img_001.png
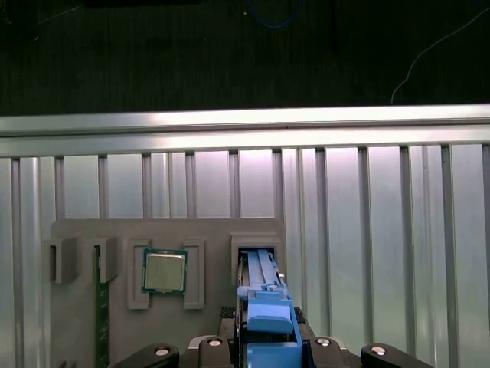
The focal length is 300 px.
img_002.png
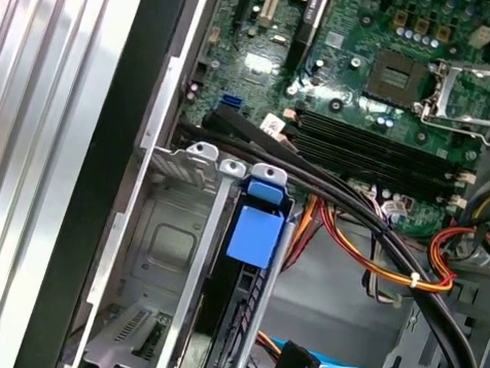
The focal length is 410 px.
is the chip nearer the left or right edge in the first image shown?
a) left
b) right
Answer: a
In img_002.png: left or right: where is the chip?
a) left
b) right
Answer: b
